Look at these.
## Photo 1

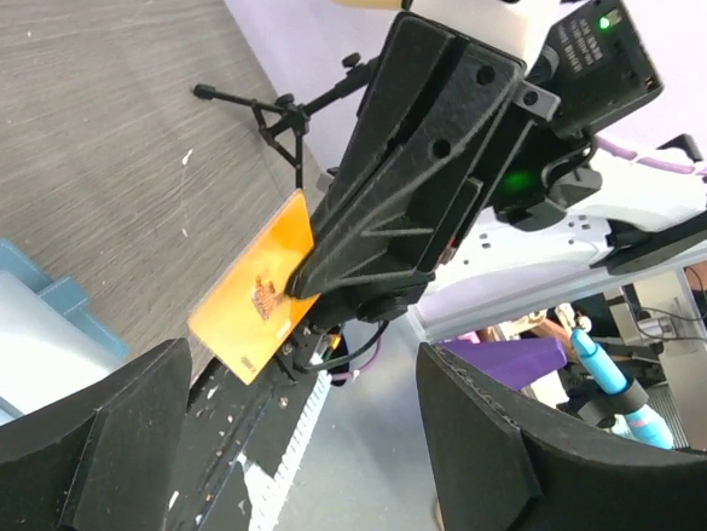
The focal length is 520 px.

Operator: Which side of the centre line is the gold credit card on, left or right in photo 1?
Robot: left
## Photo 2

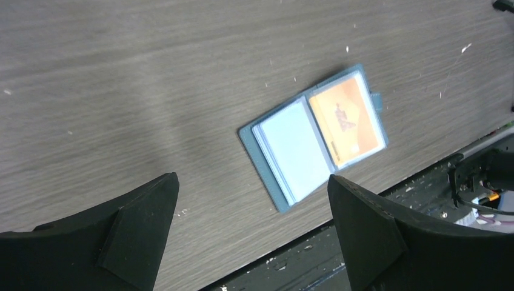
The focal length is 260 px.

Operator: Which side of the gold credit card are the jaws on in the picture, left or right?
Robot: left
